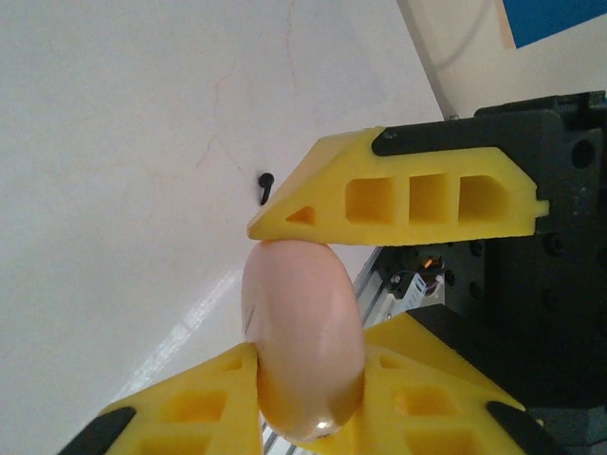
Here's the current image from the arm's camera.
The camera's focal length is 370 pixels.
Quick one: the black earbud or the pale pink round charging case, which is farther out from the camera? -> the black earbud
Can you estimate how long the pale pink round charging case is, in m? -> about 0.040 m
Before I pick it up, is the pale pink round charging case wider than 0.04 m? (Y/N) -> N
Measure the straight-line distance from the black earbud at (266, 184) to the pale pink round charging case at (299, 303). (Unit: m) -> about 0.293 m
